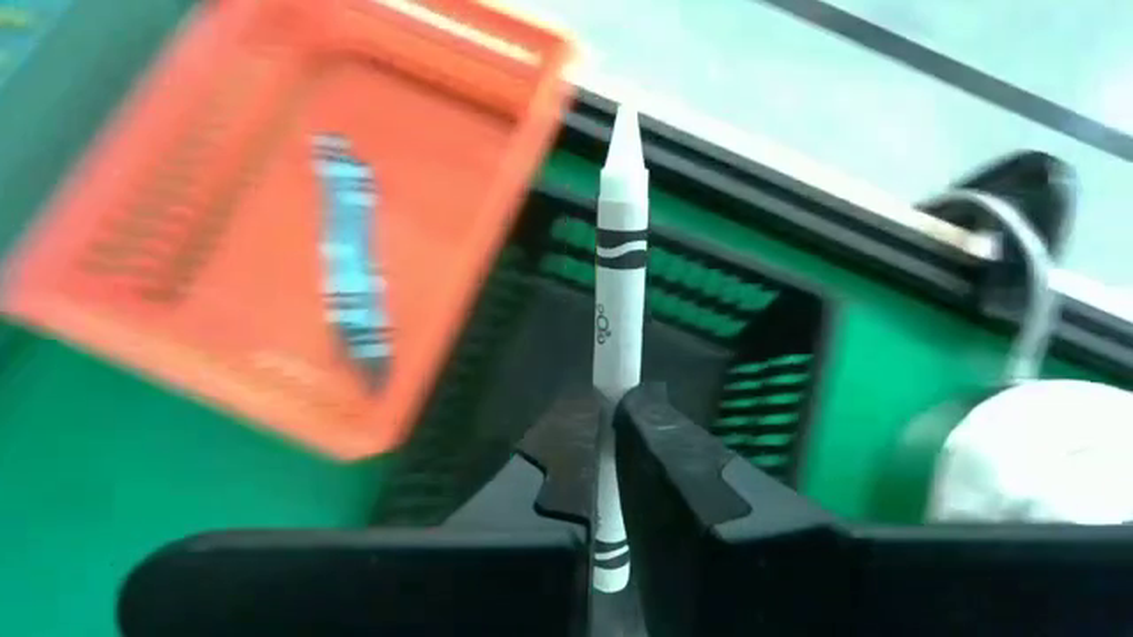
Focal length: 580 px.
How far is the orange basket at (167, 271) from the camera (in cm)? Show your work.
Actual size ≈ 12.1 cm
Opposite edges: (129, 103), (486, 272)
Size in pixels = sqrt((486 - 129)^2 + (272 - 103)^2) = 395 px
Depth = focal length * actual size / size in pixels = 580 * 12.1 / 395 = 17.8 cm
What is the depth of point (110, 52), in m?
0.23
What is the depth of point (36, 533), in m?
0.19
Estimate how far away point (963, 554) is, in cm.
3.5
